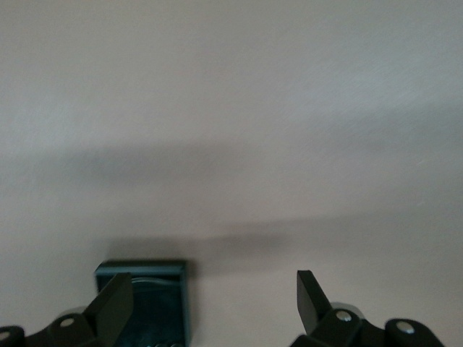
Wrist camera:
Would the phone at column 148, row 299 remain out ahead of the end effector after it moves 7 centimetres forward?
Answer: No
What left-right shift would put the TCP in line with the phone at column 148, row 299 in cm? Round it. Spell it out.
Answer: Left: five centimetres
